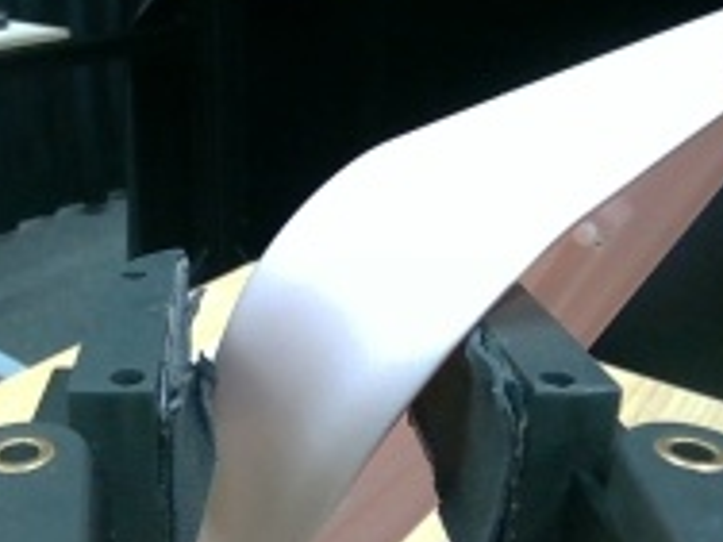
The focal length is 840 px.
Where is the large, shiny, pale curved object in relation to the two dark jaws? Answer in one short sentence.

Its lower part is between the two dark jaws.

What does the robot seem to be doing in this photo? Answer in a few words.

Grasping or releasing an object

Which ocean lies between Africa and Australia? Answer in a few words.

The Indian Ocean

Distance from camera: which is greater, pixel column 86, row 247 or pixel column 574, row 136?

pixel column 86, row 247

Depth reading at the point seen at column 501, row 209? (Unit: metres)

0.097

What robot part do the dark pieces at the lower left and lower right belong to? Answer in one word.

Gripper

